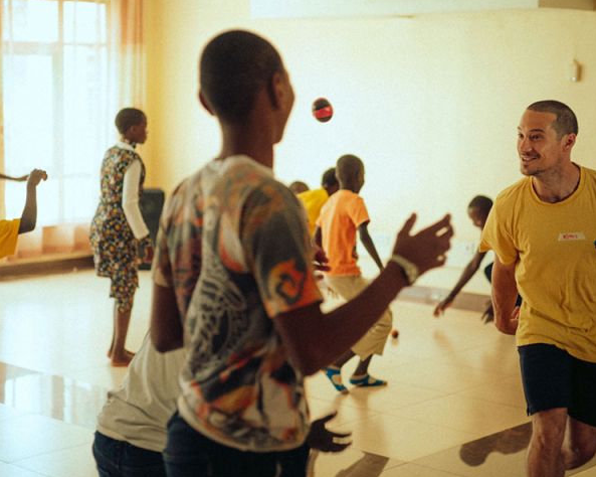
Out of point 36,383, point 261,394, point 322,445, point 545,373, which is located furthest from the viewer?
point 36,383

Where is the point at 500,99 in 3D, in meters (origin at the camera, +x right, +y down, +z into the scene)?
(1.72, -1.19, 9.34)

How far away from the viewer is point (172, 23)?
1223cm

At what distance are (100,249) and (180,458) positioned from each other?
519 cm

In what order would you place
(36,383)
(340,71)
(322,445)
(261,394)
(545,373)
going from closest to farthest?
1. (261,394)
2. (322,445)
3. (545,373)
4. (36,383)
5. (340,71)

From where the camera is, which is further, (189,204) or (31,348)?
(31,348)

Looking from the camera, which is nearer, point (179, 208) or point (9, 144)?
point (179, 208)

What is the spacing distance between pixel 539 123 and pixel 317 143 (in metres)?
6.85

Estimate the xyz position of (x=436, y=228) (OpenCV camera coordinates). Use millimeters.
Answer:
(262, -18, 2074)

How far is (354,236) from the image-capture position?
22.3ft

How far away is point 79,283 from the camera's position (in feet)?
35.8

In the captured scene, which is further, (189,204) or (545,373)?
(545,373)

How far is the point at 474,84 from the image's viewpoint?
9521 mm

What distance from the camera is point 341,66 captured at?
10.6m

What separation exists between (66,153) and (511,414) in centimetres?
680

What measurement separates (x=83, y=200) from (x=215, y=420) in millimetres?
10049

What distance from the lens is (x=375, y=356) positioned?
7702mm

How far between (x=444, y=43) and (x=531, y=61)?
91cm

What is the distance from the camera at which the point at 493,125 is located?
940 centimetres

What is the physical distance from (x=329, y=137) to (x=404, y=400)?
4716 mm

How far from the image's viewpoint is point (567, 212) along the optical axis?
12.8 feet

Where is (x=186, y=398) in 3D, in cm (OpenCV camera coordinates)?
(-21, 29, 203)

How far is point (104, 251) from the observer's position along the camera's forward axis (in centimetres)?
709
